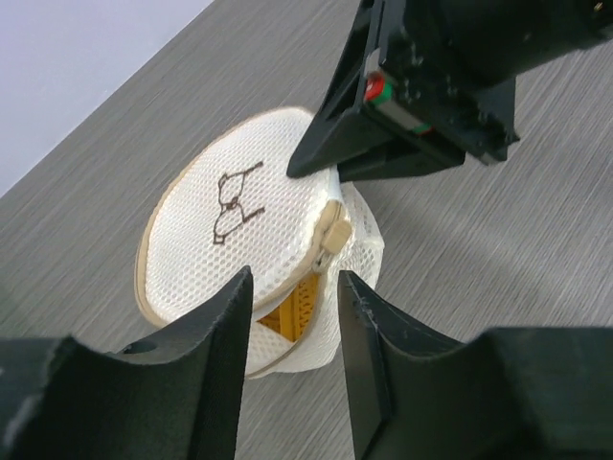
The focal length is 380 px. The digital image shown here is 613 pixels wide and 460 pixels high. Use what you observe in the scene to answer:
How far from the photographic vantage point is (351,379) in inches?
4.40

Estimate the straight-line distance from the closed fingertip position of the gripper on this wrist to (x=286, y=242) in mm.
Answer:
40

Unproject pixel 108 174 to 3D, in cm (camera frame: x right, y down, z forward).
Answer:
(-21.0, -6.1, 39.6)

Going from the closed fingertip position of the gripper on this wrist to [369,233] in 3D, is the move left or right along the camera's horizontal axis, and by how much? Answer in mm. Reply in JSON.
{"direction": "right", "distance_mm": 38}

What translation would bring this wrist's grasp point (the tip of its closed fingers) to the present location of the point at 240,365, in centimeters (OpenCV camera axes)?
(-1.7, 2.2, -3.7)

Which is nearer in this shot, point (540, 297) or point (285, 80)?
point (540, 297)

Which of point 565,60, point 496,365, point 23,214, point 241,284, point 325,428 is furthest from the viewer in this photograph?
point 23,214

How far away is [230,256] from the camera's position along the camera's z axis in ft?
0.674

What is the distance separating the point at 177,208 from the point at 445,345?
0.215 metres

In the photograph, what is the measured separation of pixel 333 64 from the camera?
398mm

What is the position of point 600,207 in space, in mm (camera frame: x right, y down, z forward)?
(225, -19, 285)

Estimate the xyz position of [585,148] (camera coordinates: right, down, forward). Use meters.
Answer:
(0.230, -0.069, 0.307)

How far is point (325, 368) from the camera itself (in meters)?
0.277

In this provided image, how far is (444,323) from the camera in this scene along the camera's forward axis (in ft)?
0.899

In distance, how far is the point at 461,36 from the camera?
132 millimetres

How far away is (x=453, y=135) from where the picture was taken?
144mm

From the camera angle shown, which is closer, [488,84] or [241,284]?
[241,284]

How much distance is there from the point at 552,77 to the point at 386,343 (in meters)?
0.374

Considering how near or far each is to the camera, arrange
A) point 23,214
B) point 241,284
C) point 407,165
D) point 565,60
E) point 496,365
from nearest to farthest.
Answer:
point 496,365 → point 241,284 → point 407,165 → point 565,60 → point 23,214

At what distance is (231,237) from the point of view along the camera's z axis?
0.695 ft

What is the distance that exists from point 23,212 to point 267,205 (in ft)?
1.112

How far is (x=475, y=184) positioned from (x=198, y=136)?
0.898ft

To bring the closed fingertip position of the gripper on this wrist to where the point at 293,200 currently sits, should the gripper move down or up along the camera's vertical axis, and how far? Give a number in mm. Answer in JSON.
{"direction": "up", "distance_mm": 35}

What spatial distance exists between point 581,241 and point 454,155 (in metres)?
0.189

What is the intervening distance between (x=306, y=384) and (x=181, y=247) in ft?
0.446

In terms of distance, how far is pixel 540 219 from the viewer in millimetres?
291

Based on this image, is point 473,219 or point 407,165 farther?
point 473,219
